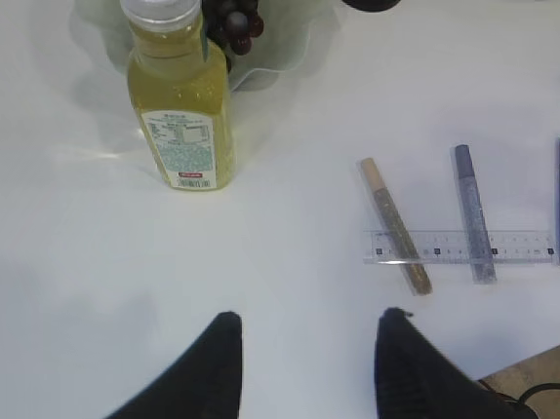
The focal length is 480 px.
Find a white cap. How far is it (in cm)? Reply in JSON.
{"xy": [154, 15], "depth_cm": 23.9}
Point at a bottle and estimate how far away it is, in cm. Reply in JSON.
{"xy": [178, 83], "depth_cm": 28.5}
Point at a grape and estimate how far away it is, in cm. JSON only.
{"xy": [236, 24], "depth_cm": 40.4}
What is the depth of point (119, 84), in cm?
44.4
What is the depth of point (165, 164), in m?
0.366
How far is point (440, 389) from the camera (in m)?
0.083
